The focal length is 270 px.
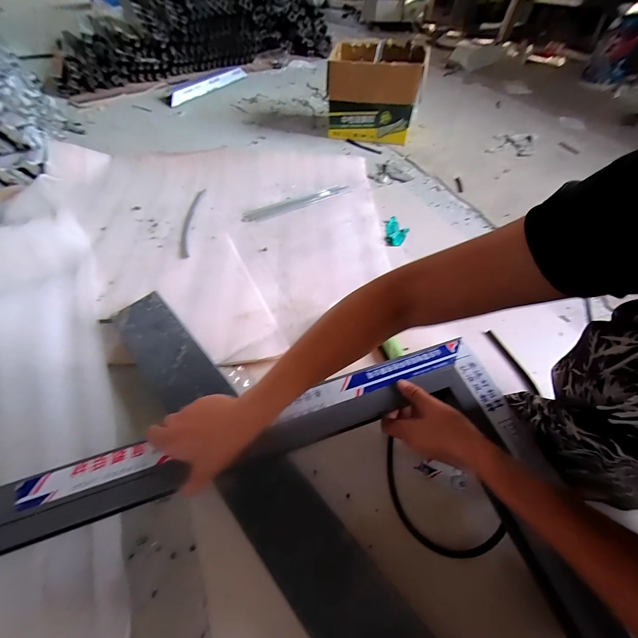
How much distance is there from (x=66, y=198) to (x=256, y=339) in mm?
755

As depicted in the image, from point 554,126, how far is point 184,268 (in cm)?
156.5

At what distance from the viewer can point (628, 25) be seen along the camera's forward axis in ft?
4.04

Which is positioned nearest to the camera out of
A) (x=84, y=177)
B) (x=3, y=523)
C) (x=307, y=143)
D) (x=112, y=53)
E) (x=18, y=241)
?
(x=3, y=523)

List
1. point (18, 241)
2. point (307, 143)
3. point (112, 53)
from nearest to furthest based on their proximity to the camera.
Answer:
1. point (18, 241)
2. point (307, 143)
3. point (112, 53)

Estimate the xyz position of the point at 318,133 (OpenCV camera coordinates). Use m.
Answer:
(-0.001, -0.801, 1.157)

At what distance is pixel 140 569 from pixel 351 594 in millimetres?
301

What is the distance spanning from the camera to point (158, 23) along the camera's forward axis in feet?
4.47

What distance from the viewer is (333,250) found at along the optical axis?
714 mm

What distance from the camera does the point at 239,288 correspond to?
2.164 ft

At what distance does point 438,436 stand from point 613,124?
1.63 meters

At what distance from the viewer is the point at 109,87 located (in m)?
1.45

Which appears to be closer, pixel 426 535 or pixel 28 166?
pixel 426 535

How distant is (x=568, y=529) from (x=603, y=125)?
5.302 ft

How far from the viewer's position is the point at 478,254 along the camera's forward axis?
0.796 ft

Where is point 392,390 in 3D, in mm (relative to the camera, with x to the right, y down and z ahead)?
(104, 101, 380)

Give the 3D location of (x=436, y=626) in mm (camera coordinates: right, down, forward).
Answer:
(150, 392, 343)

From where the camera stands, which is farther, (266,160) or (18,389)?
(266,160)

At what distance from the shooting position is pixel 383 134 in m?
1.06

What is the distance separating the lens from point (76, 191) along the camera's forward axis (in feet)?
2.69

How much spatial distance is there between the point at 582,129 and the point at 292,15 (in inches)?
63.63

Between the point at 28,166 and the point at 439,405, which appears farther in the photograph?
the point at 28,166

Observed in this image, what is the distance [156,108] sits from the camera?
1308 mm
